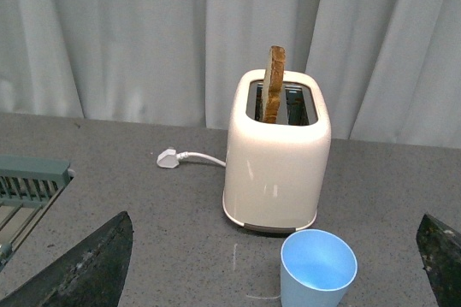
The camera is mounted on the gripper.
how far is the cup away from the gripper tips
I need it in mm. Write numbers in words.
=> three hundred twelve millimetres
